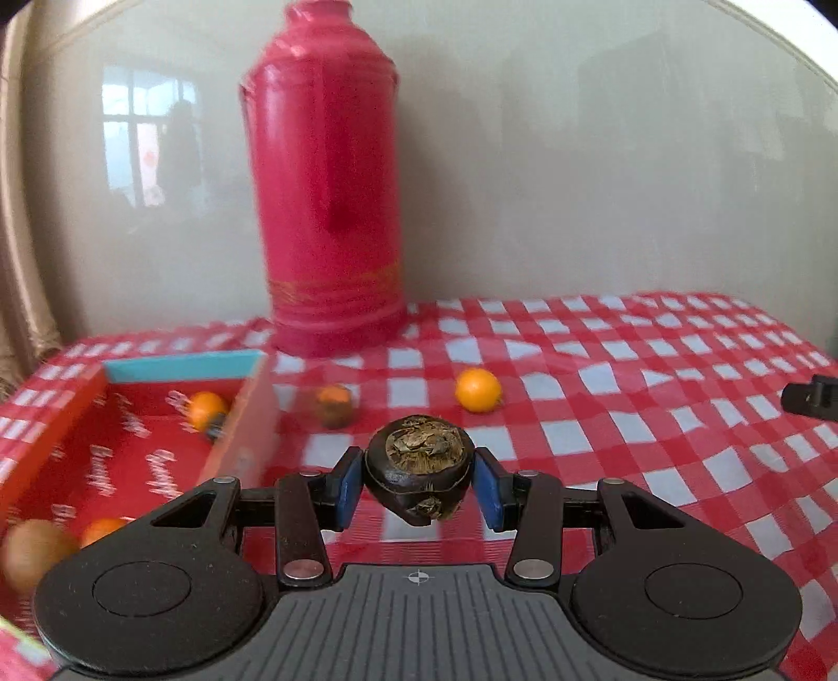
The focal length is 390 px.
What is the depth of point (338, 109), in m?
0.24
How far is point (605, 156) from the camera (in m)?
0.43
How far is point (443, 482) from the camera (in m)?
0.12
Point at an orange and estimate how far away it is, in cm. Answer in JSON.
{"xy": [478, 391], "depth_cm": 28.0}
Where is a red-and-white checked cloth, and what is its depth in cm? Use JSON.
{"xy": [659, 391], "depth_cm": 29.4}
